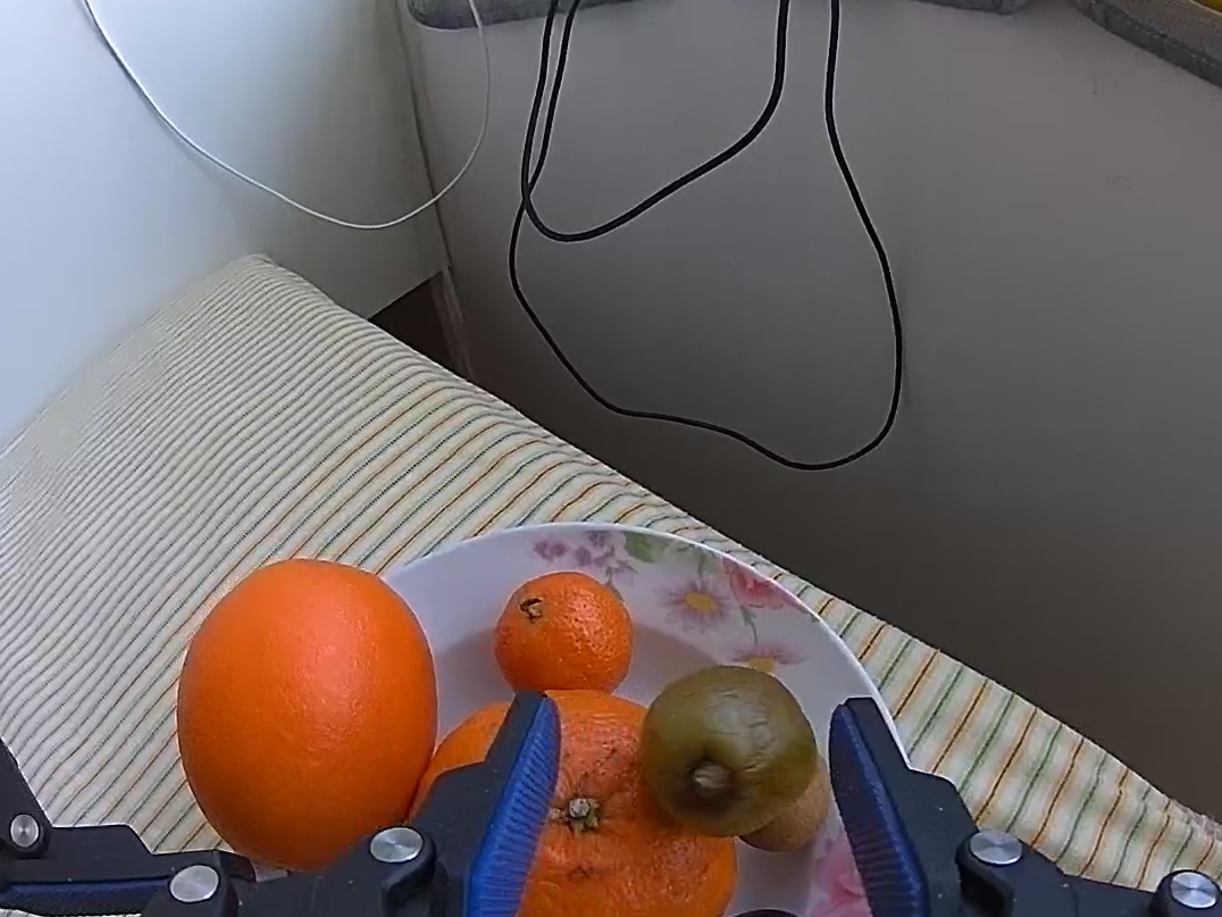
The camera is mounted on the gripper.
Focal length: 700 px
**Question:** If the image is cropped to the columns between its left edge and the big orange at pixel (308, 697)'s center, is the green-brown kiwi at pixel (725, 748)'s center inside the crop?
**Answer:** no

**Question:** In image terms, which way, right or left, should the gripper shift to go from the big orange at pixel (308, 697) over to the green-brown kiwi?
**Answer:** right

